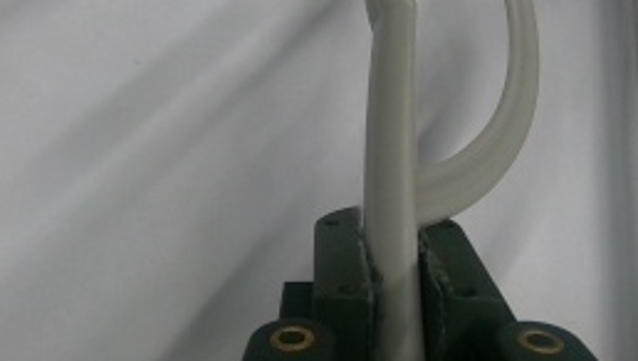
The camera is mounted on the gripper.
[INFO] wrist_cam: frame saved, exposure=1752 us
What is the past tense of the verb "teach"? Taught
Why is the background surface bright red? The background surface isn't red; it is a pale whitish grey.
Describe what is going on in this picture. A dark gripper at the bottom is holding a pale grey, tube-like piece between its jaws. A curved section branches off one side of the piece. Behind it is a pale, softly creased surface that looks like cloth.
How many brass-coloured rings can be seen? Two
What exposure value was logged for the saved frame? The logged exposure was 1752 us.
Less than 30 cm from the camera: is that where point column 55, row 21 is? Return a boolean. true
